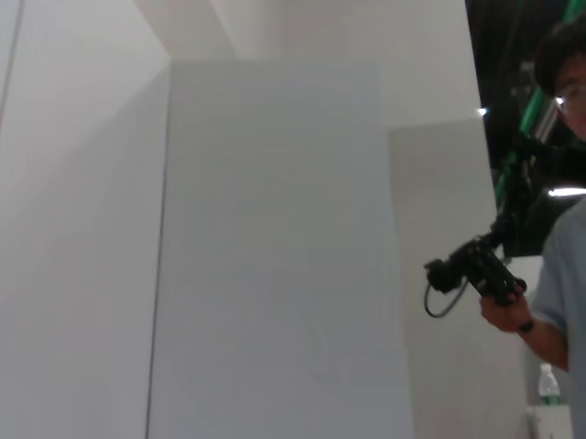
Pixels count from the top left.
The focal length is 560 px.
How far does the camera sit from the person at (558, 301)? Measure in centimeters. 111.0
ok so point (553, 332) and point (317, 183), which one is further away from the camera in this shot point (553, 332)
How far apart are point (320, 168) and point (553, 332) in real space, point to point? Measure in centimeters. 58.1
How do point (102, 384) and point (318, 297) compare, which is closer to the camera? point (102, 384)
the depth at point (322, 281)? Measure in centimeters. 86.7
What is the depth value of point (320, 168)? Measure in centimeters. 92.8
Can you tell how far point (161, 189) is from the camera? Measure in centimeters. 91.2
